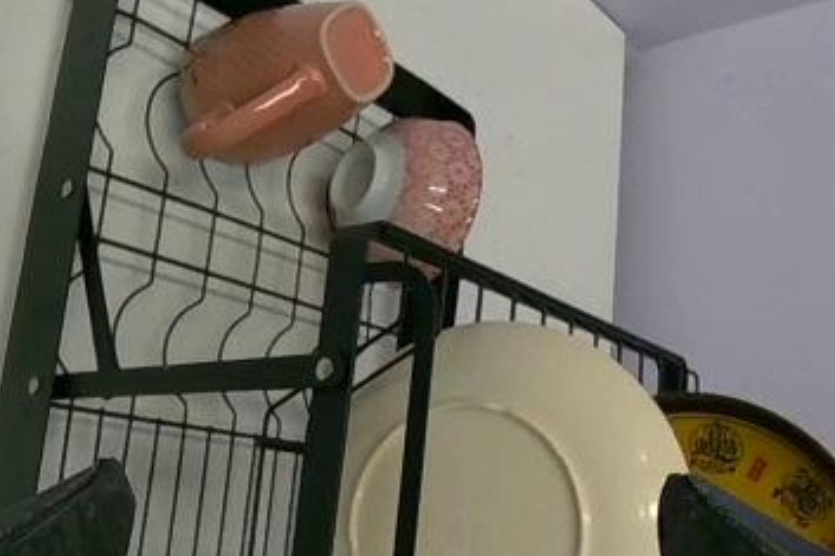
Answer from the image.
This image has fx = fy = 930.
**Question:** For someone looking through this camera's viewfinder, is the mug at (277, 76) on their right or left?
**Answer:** left

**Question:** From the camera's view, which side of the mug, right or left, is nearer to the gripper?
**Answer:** right

